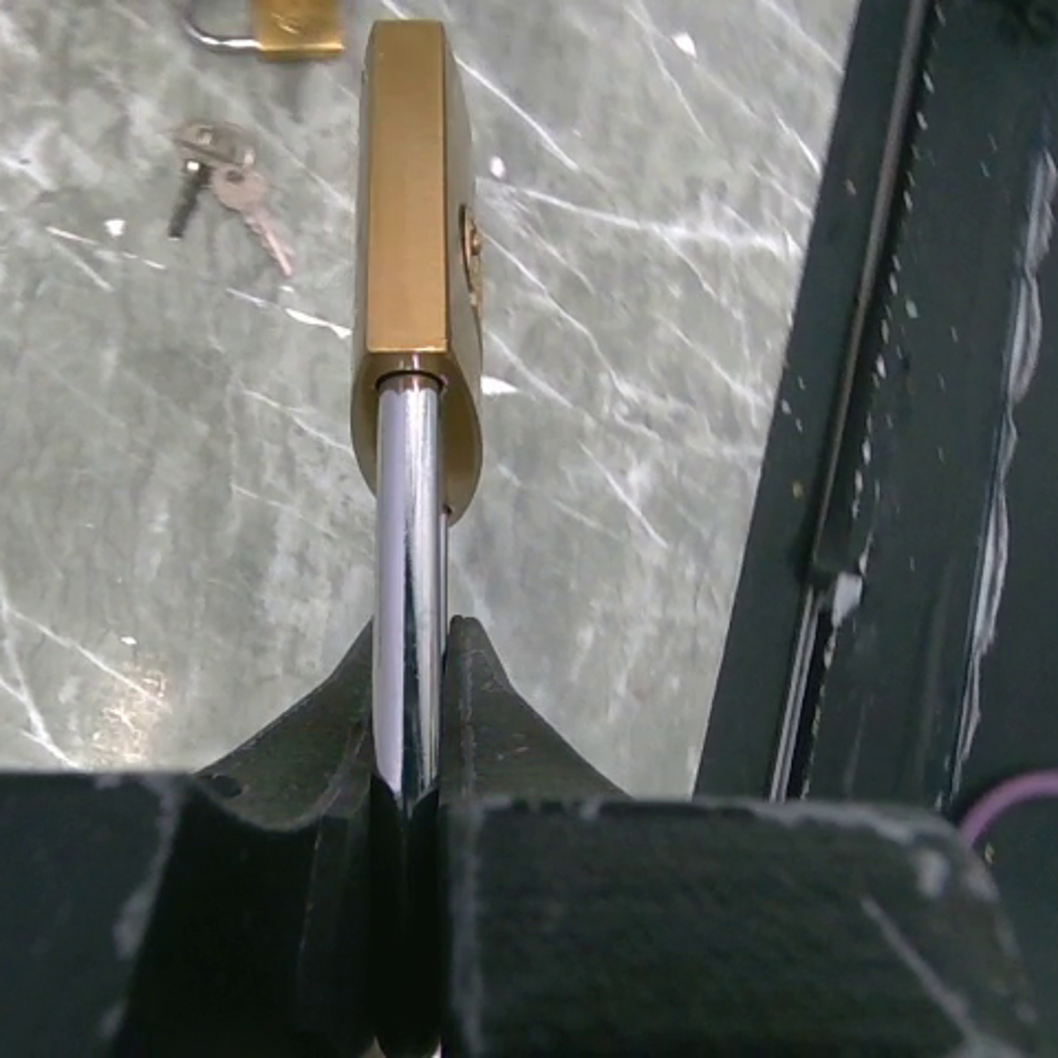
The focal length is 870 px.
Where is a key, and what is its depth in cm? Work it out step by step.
Position in the image: (236, 186)
Edges: (229, 165), (273, 261)
Size in the image = sqrt((273 - 229)^2 + (261 - 165)^2) = 106 px
Real size ≈ 3.9 cm
Distance from the camera = focal length * real size / size in the image = 870 * 3.9 / 106 = 32.0 cm
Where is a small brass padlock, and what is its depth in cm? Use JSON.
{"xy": [281, 31], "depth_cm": 31.2}
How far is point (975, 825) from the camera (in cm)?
31.9
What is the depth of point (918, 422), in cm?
35.6
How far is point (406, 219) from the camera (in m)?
0.092
